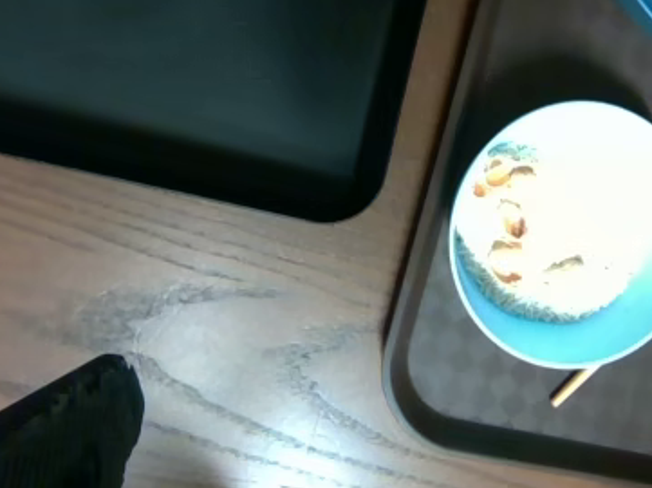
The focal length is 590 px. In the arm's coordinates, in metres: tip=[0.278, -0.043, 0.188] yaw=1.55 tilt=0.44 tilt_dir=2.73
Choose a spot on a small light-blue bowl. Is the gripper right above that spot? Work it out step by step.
Small light-blue bowl: pixel (642, 179)
Where the gripper would land: (323, 227)
Error right in the picture ≈ 0.151 m
Error up in the picture ≈ 0.025 m
Picture right, in the arm's axes = (cos(yaw), sin(yaw)) = (cos(1.55), sin(1.55)) = (0.021, 1.000)
Picture up, in the arm's axes = (-sin(yaw), cos(yaw)) = (-1.000, 0.021)
Move = error right · picture right + error up · picture up = 0.151 · (0.021, 1.000) + 0.025 · (-1.000, 0.021) = (-0.022, 0.152) m
New position = tip + move = (0.278, -0.043) + (-0.022, 0.152) = (0.256, 0.109) m
Distance to move = √((-0.022)² + 0.152²) = 0.154 m
Lined up (within 0.02 m)? 0.154 ≥ 0.02, so no
